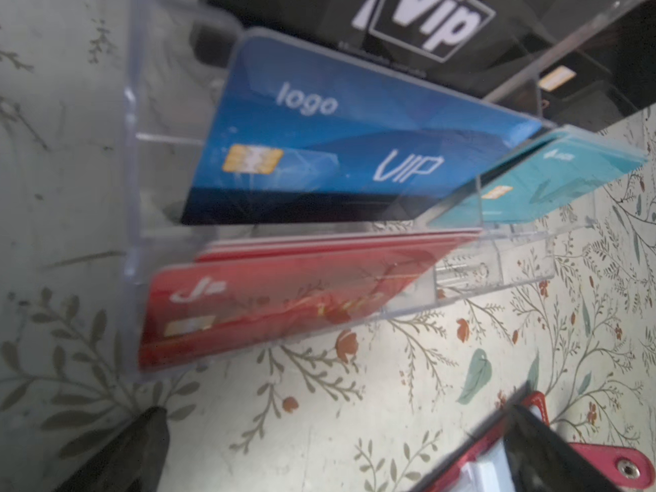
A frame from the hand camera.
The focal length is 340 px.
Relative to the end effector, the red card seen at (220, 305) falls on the left.
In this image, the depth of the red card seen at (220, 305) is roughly 78 millimeters.
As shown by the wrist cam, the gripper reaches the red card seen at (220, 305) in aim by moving up.
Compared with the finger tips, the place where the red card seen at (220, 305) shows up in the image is higher.
